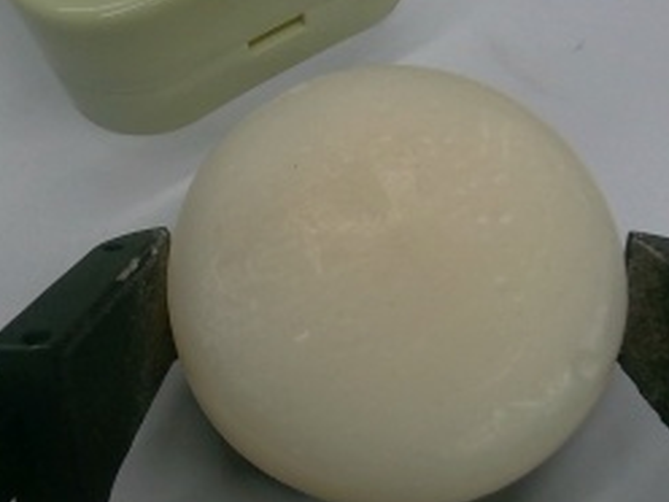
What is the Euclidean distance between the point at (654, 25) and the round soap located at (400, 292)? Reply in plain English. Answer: Straight-line distance, the point at (654, 25) to the round soap located at (400, 292): 11.0 cm.
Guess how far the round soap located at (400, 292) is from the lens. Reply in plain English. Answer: Judging by eye, the round soap located at (400, 292) is 7.2 cm from the camera.
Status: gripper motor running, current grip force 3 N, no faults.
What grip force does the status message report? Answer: 3 N
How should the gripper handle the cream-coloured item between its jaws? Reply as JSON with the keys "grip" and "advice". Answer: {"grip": "gentle but firm", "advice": "Hold it by opposite sides and avoid squeezing hard, as the smooth surface may slip or get marked."}
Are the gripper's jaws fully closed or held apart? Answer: Held apart
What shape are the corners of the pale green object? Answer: Its corners are smoothly rounded.
